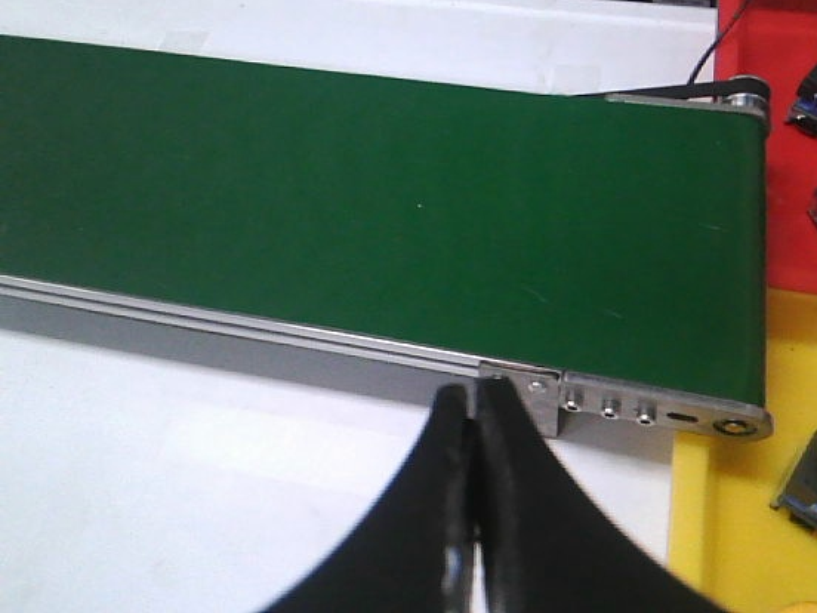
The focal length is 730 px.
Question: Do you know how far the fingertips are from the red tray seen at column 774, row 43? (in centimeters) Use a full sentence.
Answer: The red tray seen at column 774, row 43 is located 44.1 centimeters from the end effector's fingertips.

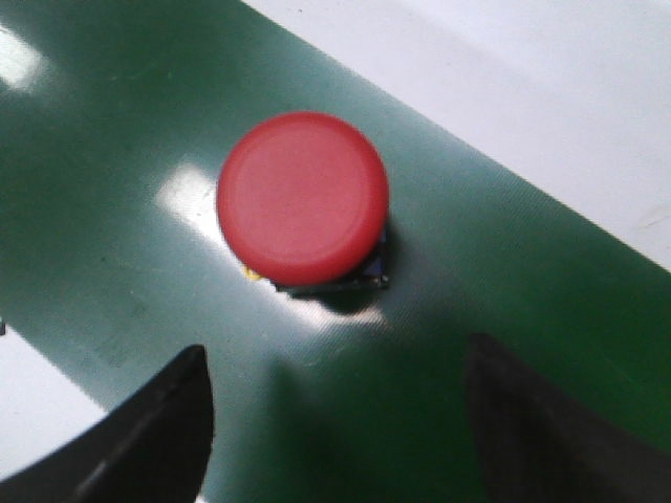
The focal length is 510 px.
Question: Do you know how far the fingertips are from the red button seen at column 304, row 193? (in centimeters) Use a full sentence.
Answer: The red button seen at column 304, row 193 is located 4.3 centimeters from the end effector's fingertips.

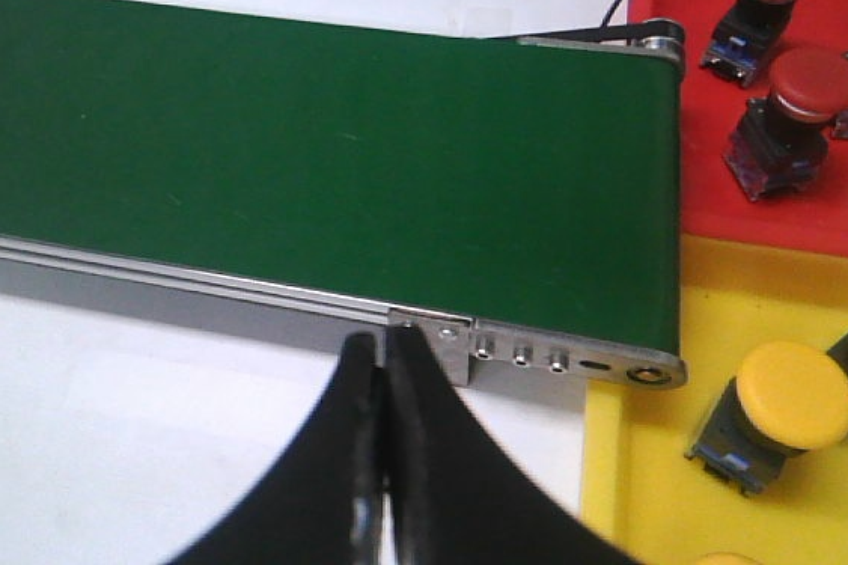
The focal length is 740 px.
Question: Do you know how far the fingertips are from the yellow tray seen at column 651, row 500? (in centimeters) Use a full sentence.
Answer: The yellow tray seen at column 651, row 500 is located 24.4 centimeters from the end effector's fingertips.

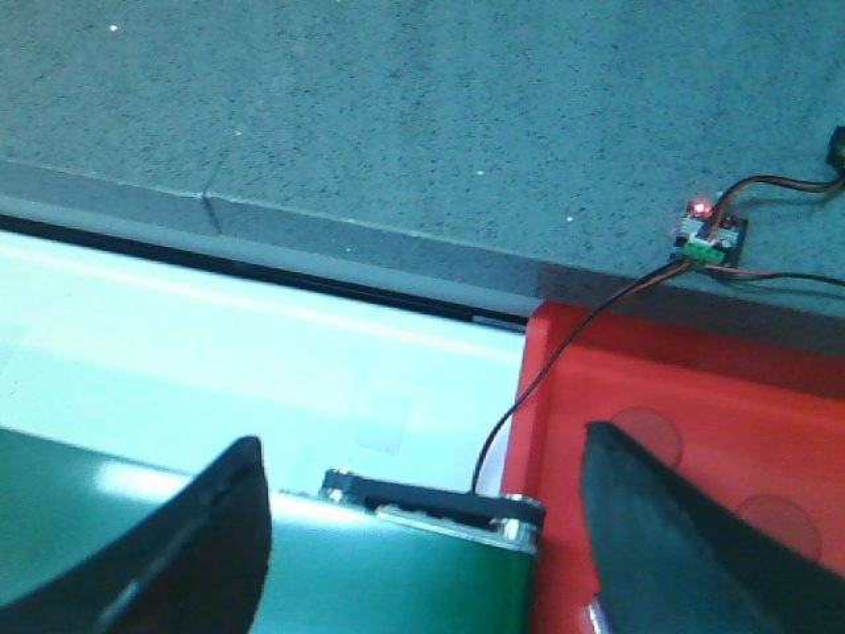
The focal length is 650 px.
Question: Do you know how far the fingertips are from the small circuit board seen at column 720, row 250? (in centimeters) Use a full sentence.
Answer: The small circuit board seen at column 720, row 250 is located 29.9 centimeters from the end effector's fingertips.

